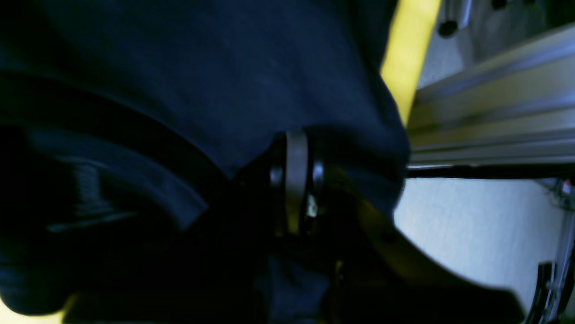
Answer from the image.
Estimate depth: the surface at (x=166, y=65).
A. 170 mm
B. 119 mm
B
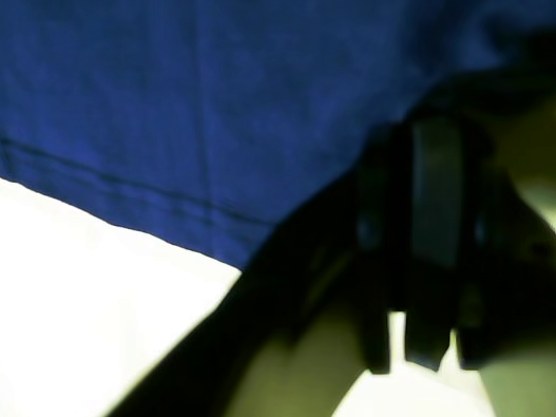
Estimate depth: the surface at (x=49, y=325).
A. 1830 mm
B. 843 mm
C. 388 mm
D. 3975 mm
C
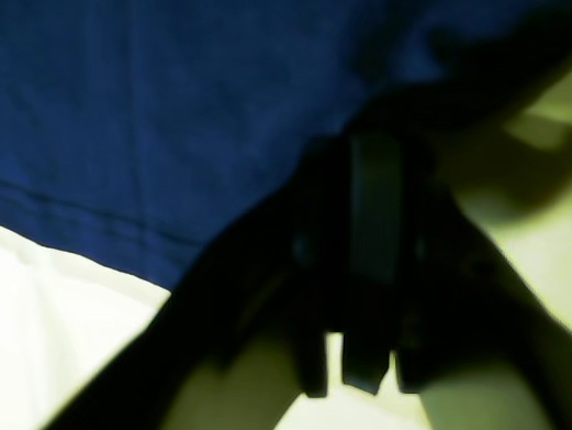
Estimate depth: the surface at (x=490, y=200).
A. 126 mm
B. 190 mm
A
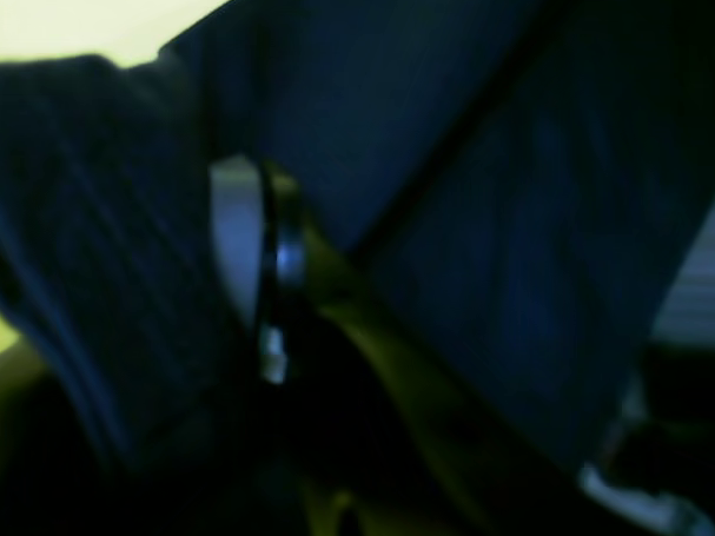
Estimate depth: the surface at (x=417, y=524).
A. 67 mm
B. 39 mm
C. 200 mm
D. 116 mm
A
